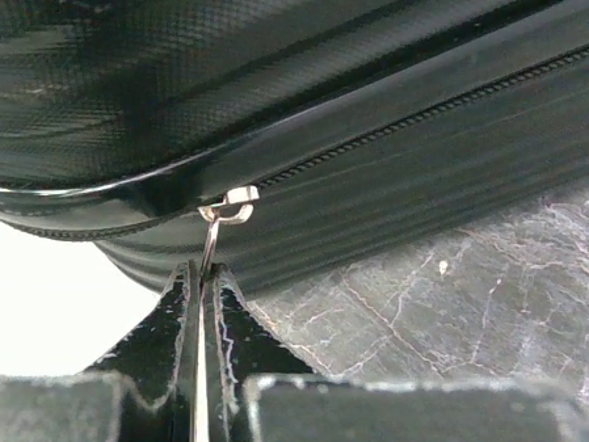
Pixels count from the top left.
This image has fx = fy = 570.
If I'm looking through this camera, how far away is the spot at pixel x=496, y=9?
11.6 centimeters
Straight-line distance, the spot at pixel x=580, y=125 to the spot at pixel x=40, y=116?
15.7 centimeters
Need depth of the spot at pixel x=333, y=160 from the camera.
14.3 centimeters
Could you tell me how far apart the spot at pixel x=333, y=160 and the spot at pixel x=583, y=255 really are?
13.7 centimeters
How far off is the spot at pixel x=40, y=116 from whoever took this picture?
9.6 centimeters
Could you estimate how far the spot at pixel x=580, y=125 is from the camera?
18.4 centimeters
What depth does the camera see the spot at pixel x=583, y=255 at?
23.3 centimeters
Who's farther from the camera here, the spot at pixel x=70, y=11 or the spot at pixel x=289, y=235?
the spot at pixel x=289, y=235
